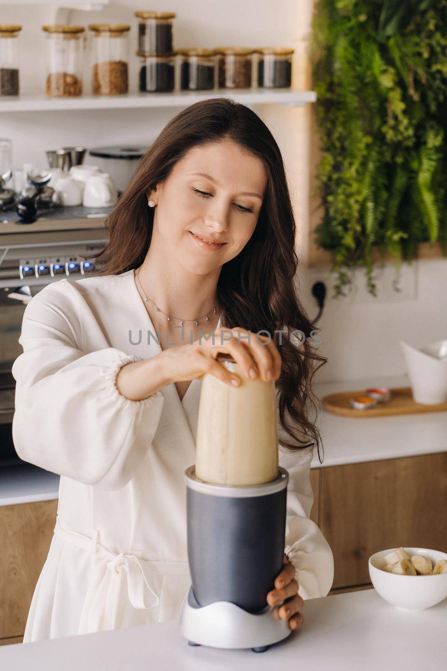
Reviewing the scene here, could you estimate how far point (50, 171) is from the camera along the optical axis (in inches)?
91.4

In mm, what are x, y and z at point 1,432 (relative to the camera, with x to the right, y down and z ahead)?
(-600, 262, 2178)

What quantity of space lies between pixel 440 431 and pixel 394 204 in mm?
758

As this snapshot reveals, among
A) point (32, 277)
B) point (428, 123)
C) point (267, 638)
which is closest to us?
point (267, 638)

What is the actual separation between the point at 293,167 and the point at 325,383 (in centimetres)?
77

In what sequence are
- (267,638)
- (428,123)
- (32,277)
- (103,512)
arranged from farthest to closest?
(428,123)
(32,277)
(103,512)
(267,638)

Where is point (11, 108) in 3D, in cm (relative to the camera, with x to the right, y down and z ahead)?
(-57, -61, 215)

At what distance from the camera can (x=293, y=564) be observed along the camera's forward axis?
1176mm

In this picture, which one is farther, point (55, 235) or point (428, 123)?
point (428, 123)

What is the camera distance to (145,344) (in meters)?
1.37

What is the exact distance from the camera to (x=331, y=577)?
1.26 meters

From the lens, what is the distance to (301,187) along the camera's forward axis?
266cm

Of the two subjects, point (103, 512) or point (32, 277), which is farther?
point (32, 277)

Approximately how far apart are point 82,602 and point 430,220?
1.79m

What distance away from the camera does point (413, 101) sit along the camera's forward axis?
2578mm

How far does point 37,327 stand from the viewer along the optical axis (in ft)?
4.10

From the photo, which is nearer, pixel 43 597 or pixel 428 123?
pixel 43 597

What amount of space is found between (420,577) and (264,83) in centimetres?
179

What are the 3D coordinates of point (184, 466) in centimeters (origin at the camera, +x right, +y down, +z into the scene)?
(-6, 22, 134)

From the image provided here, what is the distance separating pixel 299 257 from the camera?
271 centimetres

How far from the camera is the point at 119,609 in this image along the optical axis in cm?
133

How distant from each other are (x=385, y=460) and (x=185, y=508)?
113 cm

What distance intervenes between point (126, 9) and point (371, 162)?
0.89 metres
